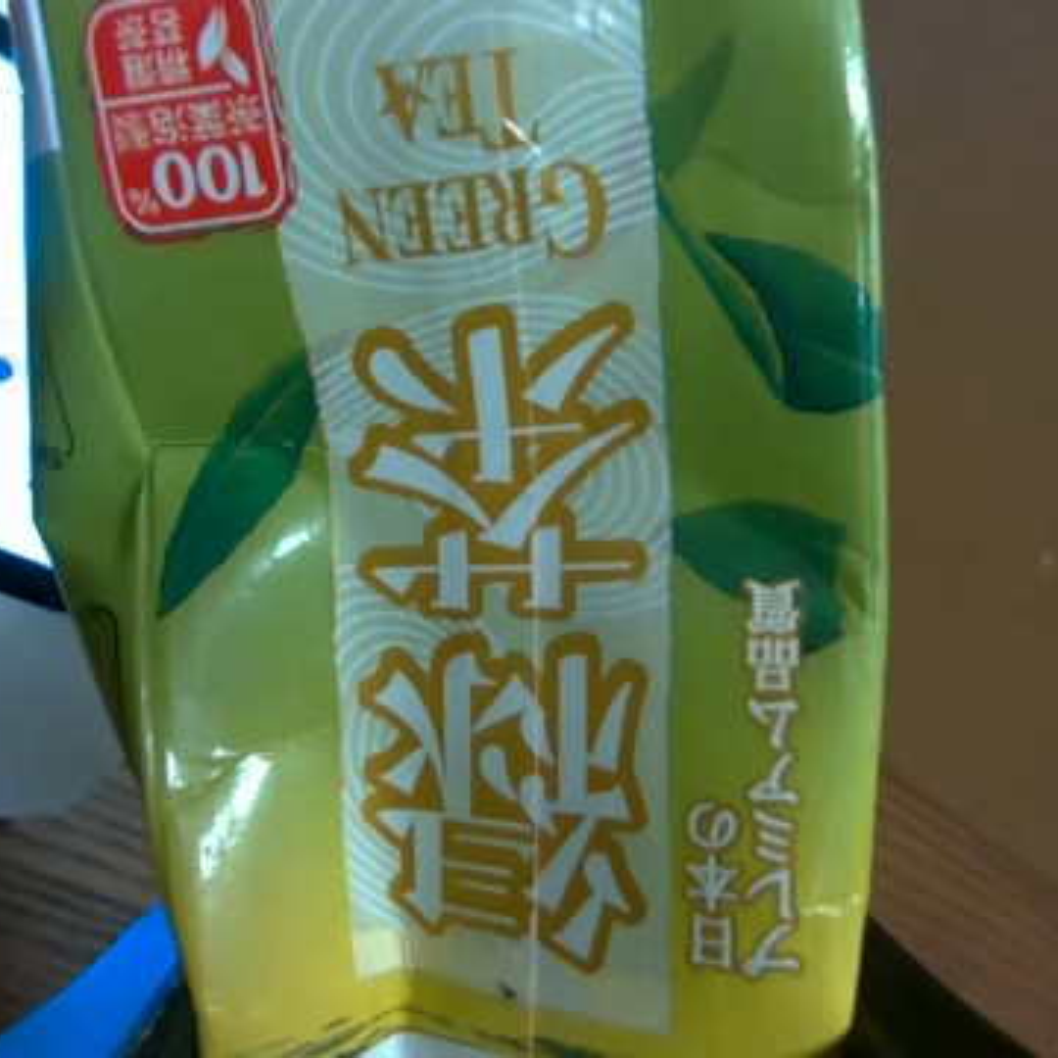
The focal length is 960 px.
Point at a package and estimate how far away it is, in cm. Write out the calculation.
Location: (454, 292)
Opposite edges: (42, 527), (883, 527)
Apparent size = 883 - 42 = 841 px
Physical size ≈ 5.8 cm
Distance from the camera = focal length × physical size / apparent size = 960 × 5.8 / 841 = 6.6 cm
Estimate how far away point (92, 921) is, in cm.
19.4
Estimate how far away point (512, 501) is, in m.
0.06
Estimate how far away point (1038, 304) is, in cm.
23.5
